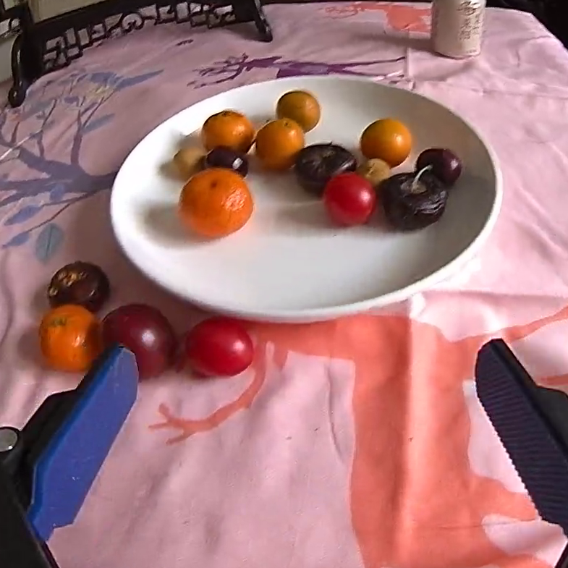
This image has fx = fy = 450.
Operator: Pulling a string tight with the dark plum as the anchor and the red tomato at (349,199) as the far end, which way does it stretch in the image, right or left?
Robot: right
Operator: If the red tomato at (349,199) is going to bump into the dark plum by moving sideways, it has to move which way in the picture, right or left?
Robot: left
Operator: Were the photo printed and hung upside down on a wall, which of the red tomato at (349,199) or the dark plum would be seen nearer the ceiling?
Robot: the dark plum
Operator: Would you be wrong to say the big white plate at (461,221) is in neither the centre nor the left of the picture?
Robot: no
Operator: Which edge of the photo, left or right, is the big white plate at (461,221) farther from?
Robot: left
